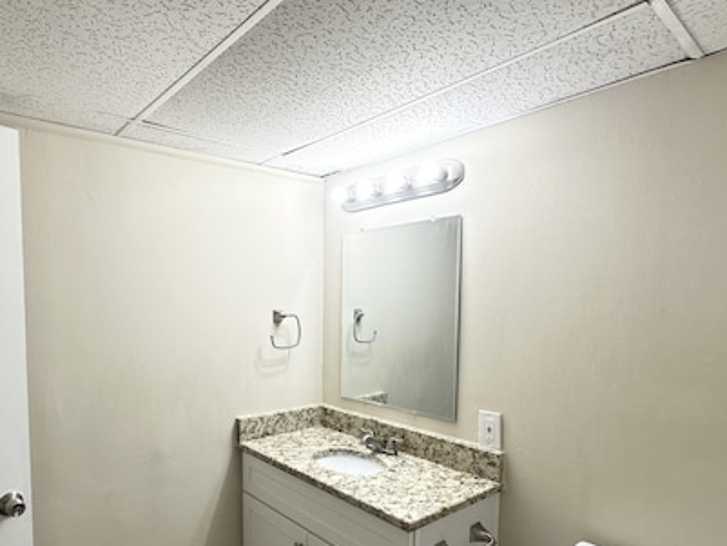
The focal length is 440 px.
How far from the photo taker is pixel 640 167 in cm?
142

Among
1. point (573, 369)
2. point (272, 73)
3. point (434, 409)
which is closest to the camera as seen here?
point (272, 73)

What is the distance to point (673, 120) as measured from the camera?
1.39 metres

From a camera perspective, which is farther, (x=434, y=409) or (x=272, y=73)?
(x=434, y=409)

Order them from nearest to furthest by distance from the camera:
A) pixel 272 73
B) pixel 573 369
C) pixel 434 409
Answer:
pixel 272 73, pixel 573 369, pixel 434 409

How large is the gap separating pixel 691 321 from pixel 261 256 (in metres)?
1.47

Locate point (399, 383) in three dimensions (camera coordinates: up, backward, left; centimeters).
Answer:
(-48, -188, -13)

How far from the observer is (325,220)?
89.1 inches

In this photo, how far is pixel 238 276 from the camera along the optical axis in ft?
6.20

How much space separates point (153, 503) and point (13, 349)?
863 millimetres

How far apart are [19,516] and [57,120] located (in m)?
1.26

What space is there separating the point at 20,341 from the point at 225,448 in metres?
0.99

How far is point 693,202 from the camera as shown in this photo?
1335mm

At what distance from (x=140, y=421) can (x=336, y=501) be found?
0.81m

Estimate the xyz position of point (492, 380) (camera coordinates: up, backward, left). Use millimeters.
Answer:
(-391, -1636, -433)

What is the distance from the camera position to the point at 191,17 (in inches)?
38.5

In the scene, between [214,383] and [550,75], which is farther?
[214,383]

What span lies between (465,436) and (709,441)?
68cm

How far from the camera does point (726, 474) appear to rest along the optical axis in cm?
122

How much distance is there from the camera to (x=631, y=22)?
3.88 ft

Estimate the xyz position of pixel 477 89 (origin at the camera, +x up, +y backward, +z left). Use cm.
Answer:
(51, -145, -30)

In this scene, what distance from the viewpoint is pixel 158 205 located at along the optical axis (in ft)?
5.43
